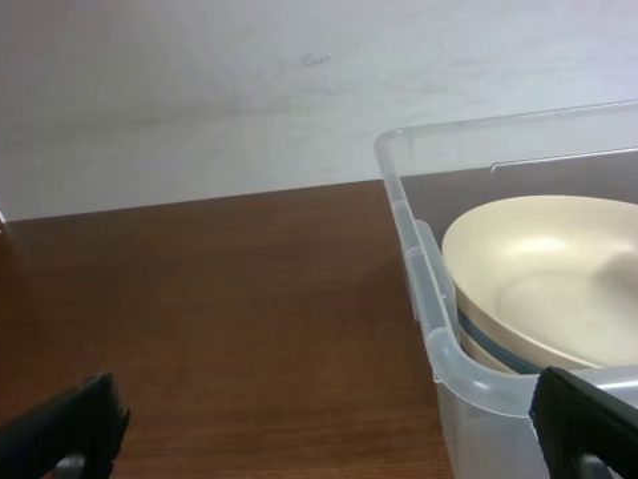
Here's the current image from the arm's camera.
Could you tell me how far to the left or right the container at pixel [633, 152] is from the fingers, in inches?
Right 10.1 inches.
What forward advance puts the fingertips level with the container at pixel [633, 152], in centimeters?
Around 29.0 centimeters.
